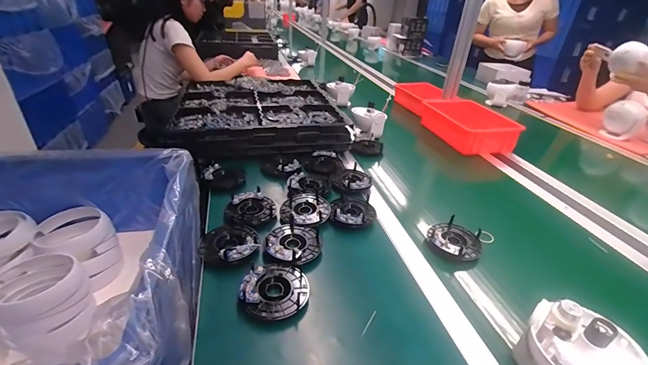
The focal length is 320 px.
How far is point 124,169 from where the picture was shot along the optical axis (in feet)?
1.88

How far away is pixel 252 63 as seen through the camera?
1568 mm

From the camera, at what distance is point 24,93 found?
183.1cm

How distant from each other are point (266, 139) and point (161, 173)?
30.9 cm

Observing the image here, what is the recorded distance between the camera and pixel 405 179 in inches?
49.75

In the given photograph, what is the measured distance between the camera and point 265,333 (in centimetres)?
44.4

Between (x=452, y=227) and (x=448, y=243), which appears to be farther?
(x=452, y=227)

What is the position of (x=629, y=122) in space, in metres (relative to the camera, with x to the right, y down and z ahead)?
(1.056, -0.206, 1.106)

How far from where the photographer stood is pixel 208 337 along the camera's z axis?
1.418 feet

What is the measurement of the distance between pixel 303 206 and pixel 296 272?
17.3cm

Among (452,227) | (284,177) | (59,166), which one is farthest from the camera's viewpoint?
(284,177)

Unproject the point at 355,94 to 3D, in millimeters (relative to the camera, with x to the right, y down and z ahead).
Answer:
(132, -371, 1350)

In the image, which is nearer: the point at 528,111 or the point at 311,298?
the point at 311,298

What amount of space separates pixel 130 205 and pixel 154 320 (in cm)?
38.4

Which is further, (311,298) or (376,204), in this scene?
(376,204)

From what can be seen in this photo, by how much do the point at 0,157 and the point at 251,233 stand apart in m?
0.43

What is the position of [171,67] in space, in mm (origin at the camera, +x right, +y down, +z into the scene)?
(-697, -527, 1463)

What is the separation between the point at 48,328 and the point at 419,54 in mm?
2549

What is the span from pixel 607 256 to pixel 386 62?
2.19m

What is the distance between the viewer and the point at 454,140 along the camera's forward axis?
99.6cm

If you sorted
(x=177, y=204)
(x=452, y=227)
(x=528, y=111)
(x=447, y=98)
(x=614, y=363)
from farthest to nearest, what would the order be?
1. (x=528, y=111)
2. (x=447, y=98)
3. (x=452, y=227)
4. (x=177, y=204)
5. (x=614, y=363)

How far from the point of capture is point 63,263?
1.748ft

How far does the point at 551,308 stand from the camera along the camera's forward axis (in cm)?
40.7
